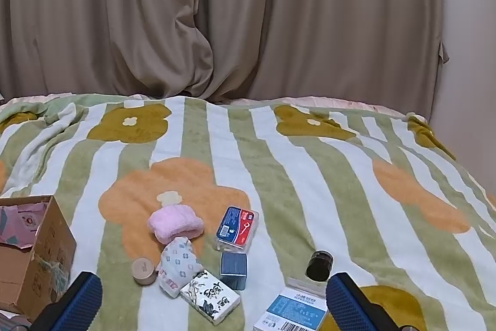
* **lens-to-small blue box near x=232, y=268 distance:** 34 centimeters
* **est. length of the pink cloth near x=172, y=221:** 7 centimeters
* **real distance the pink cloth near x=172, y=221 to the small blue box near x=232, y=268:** 11 centimeters
